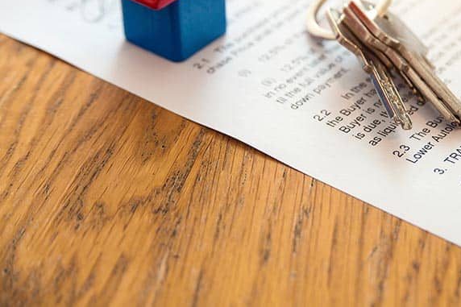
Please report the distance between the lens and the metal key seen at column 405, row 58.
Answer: 0.395 metres
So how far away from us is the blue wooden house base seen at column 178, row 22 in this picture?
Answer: 0.400 metres
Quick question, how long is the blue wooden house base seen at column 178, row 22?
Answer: 0.031 metres
